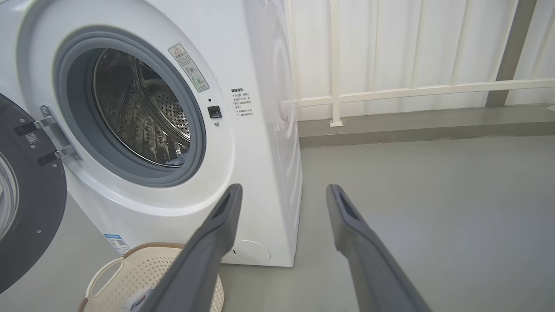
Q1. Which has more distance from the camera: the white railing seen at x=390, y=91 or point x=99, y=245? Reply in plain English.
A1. The white railing seen at x=390, y=91 is deeper.

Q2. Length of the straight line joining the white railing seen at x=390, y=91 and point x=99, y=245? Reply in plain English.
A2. 141.9 centimetres

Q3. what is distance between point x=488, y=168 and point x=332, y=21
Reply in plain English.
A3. 85.8 centimetres

